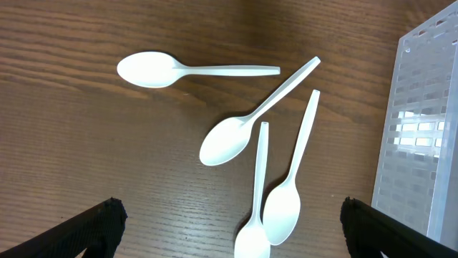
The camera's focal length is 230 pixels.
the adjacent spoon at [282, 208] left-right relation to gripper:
right
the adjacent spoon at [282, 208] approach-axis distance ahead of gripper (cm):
11.4
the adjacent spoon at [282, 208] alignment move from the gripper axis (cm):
5.5 right, then 11.1 down
